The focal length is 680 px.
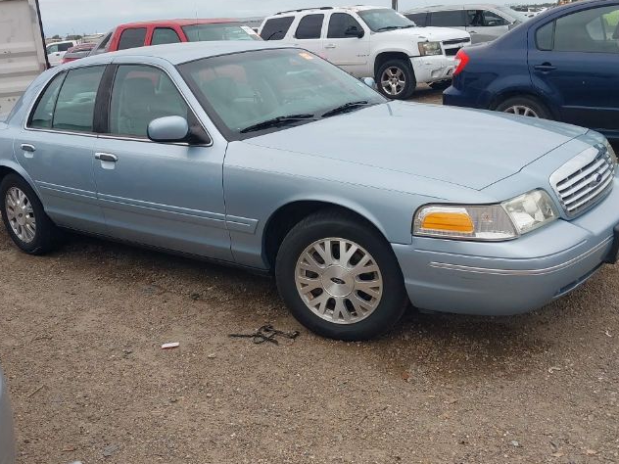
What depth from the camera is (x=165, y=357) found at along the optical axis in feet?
11.9

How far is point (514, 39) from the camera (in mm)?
7017

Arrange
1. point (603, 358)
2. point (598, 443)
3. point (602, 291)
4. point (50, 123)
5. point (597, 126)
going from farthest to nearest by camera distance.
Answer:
point (597, 126)
point (50, 123)
point (602, 291)
point (603, 358)
point (598, 443)

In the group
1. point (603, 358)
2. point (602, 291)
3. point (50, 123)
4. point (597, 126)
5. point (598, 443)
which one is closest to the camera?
point (598, 443)

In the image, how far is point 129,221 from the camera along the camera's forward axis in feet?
14.3

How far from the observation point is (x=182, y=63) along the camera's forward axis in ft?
13.8

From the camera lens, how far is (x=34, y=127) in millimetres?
4984

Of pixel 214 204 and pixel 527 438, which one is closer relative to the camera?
pixel 527 438

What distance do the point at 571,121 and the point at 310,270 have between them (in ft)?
13.8

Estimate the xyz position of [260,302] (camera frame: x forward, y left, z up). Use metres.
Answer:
(4.20, 0.31, -0.44)

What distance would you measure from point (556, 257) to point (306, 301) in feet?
4.21

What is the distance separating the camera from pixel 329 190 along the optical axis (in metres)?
3.39

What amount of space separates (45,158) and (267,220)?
2.06 meters

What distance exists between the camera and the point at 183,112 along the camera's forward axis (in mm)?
4035

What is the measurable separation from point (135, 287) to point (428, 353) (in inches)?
82.7

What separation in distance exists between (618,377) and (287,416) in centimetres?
153

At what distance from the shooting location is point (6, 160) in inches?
201

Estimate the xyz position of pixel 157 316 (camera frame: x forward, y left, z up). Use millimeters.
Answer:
(4100, 925, -514)

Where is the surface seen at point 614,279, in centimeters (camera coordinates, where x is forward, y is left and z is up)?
(420, -185, -29)

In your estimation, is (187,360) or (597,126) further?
(597,126)

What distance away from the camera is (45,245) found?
17.1 feet

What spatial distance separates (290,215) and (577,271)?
4.82 feet

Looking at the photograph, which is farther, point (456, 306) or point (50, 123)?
point (50, 123)
